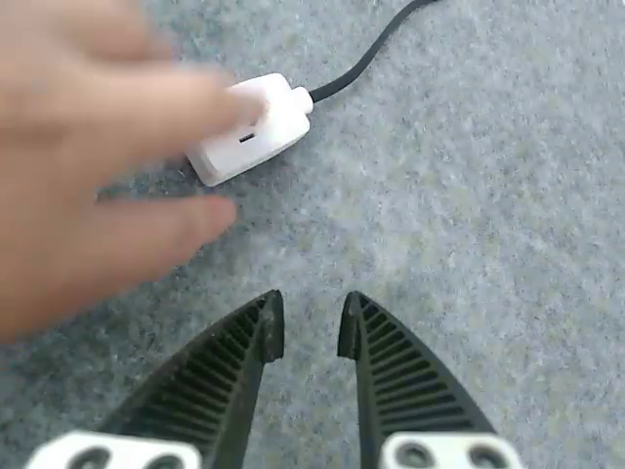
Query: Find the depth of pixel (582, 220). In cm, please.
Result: ~27.4 centimetres
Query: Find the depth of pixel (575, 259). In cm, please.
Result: ~26.5 centimetres
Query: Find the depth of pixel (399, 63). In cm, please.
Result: ~23.6 centimetres
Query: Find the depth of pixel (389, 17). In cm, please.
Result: ~23.9 centimetres
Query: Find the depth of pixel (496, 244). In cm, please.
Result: ~24.1 centimetres
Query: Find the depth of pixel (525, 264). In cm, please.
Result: ~24.7 centimetres
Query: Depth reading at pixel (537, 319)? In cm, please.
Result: ~24.3 centimetres
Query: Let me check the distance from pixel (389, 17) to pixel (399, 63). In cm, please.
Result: ~2.7 centimetres
